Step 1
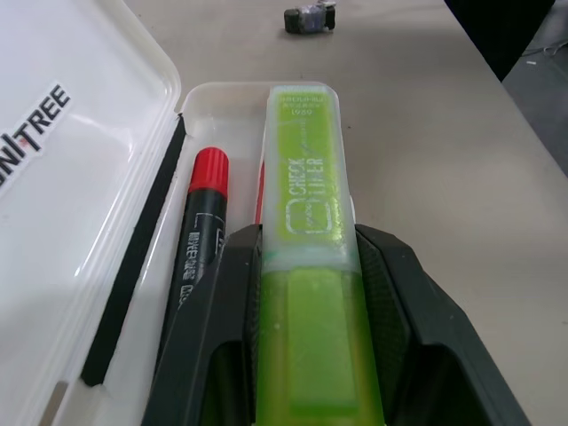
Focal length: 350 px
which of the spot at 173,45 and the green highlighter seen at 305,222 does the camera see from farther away The spot at 173,45
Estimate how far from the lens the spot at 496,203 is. About 16.5cm
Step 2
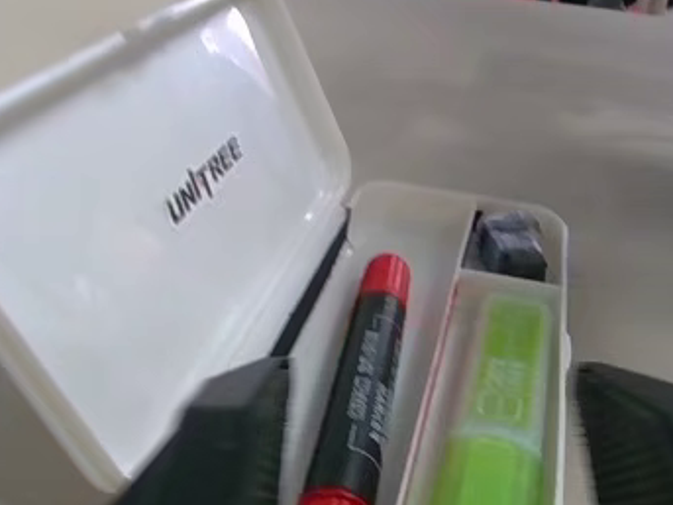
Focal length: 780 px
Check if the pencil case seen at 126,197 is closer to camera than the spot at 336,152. Yes
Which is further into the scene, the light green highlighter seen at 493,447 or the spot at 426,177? The spot at 426,177
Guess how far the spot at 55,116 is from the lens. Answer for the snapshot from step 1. About 13.1cm
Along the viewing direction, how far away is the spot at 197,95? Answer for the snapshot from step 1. About 20.1cm
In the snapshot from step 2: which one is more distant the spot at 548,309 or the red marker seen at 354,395 The spot at 548,309
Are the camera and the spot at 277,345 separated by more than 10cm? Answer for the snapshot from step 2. Yes
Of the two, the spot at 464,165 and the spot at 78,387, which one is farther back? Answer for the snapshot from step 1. The spot at 464,165
